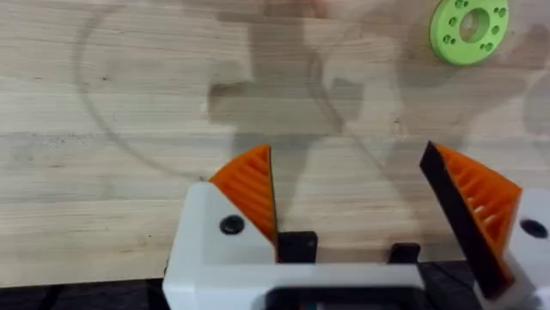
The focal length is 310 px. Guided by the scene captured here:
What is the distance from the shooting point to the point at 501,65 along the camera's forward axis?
412 millimetres

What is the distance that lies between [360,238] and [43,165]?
0.419m

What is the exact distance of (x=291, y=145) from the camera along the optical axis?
15.81 inches

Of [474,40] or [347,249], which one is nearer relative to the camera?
[474,40]

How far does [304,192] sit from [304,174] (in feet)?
0.084

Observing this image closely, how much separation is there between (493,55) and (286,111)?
281 millimetres

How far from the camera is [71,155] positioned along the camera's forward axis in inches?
14.45

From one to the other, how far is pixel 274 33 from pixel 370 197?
252 mm

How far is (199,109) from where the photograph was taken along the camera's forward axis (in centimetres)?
37.4

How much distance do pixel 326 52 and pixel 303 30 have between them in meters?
0.038

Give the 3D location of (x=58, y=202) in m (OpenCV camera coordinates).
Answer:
(-0.259, 0.054, 0.380)

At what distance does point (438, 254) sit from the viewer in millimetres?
477

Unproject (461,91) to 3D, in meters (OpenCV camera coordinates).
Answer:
(0.250, -0.088, 0.413)

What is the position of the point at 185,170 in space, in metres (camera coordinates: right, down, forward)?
(-0.109, 0.016, 0.392)

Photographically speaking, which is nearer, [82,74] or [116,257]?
[82,74]

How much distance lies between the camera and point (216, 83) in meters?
0.369

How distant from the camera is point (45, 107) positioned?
1.149 feet

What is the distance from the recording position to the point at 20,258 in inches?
15.46

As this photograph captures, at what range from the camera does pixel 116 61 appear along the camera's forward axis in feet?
1.142

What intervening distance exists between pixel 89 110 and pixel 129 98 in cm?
4.6

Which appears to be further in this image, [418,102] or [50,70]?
[418,102]
